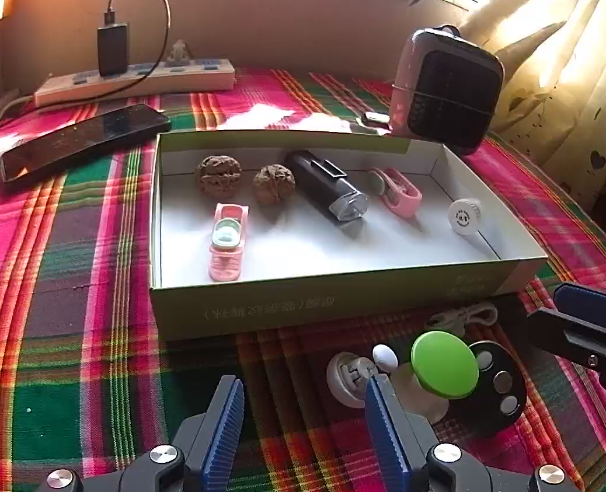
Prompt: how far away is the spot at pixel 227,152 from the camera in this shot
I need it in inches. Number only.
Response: 9.9

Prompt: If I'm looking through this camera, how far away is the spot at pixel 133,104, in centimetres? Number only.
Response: 35.7

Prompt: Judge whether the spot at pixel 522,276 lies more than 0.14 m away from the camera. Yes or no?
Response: yes

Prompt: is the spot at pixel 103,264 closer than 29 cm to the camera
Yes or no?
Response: yes

